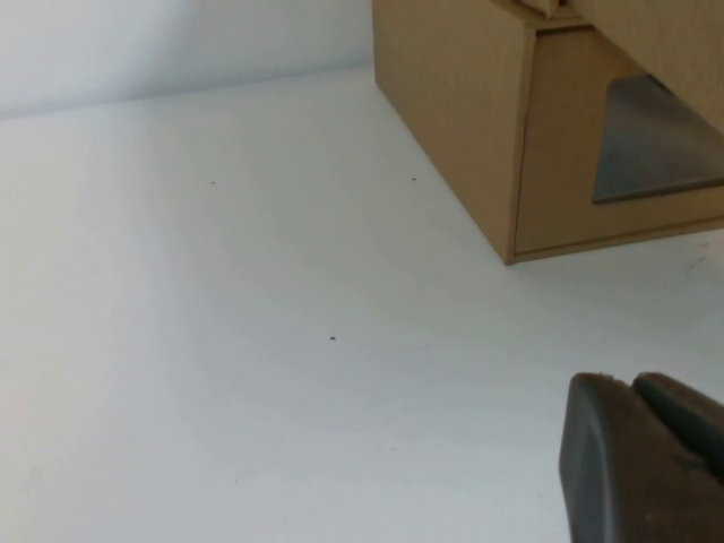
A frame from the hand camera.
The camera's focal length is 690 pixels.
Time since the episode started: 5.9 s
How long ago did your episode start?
5.9 s ago

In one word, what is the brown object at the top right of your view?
Box

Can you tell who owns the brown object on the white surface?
No, the photo can't show that.

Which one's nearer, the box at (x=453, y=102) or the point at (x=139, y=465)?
the point at (x=139, y=465)

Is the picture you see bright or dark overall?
Bright overall

